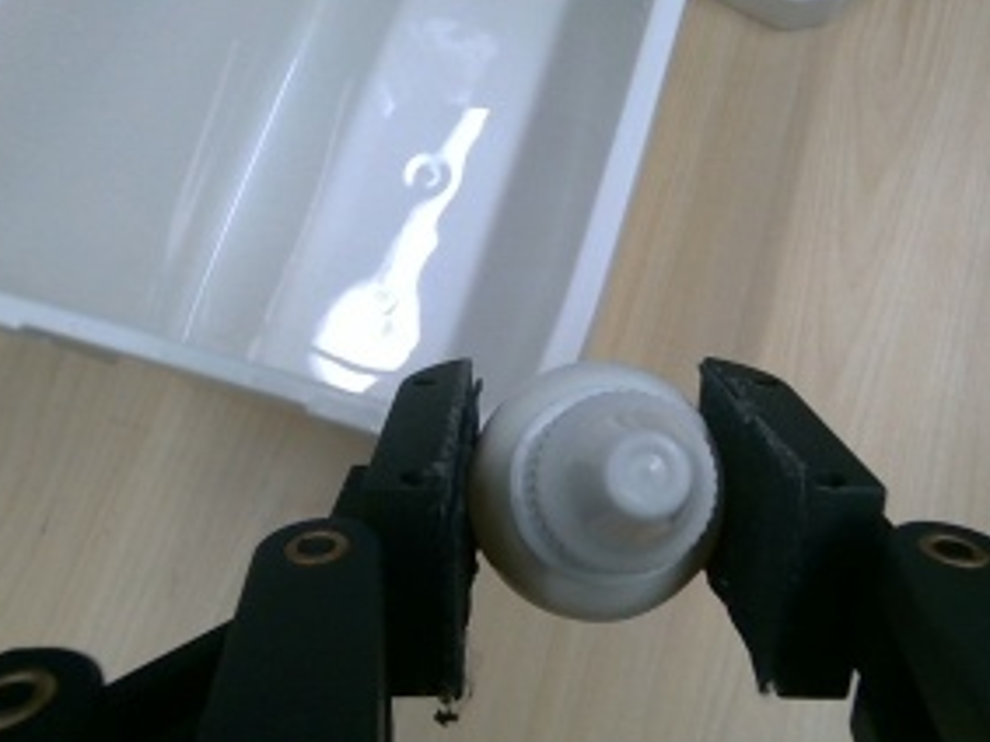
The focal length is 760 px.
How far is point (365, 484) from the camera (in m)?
0.077
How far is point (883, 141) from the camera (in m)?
0.310
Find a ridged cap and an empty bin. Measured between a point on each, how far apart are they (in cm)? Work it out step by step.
Ridged cap: at (603, 484), depth: about 7.9 cm
Empty bin: at (218, 145), depth: about 31.8 cm
Offset across the image: about 17.3 cm
Depth offset = 31.8 - 7.9 = 23.9 cm
Distance = sqrt(offset across the image^2 + depth offset^2) = sqrt(17.3^2 + 23.9^2) = 29.5 cm
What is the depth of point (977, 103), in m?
0.311
